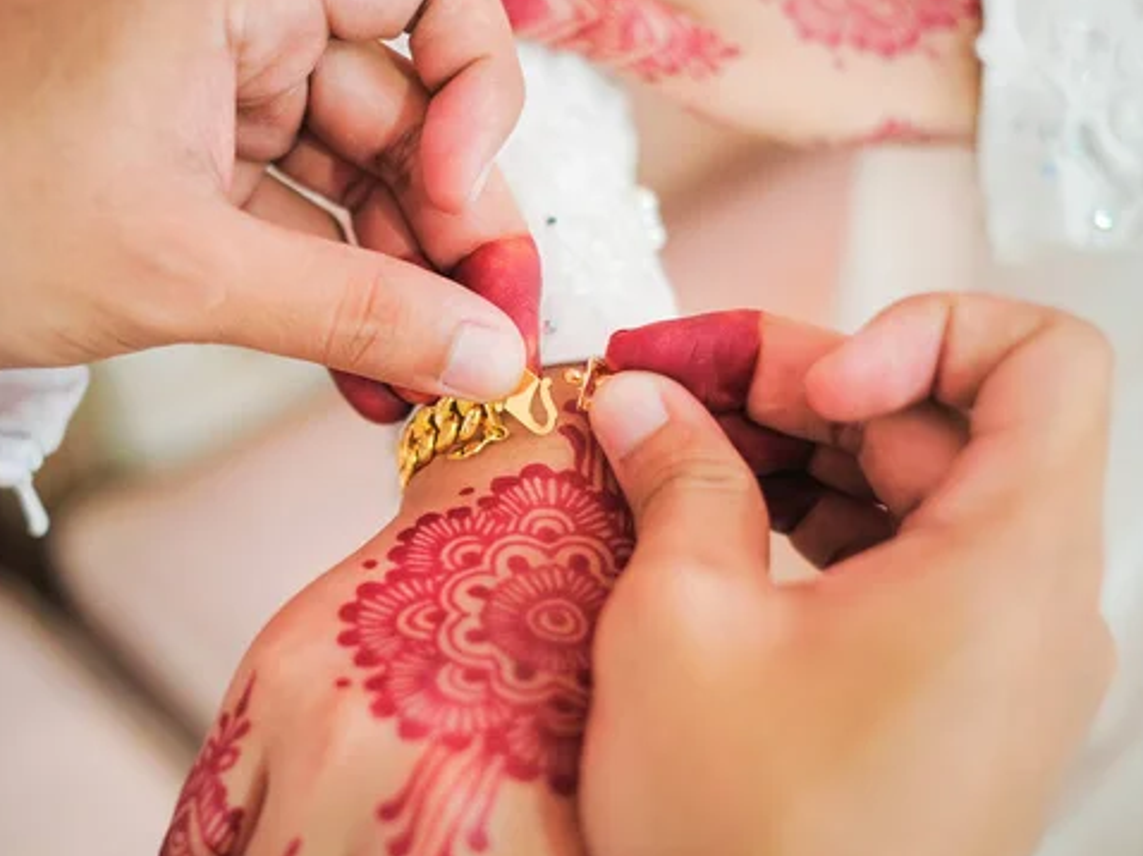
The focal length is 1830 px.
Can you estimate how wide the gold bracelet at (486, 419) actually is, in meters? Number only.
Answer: 0.009
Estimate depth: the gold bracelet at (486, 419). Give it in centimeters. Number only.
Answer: 39.6
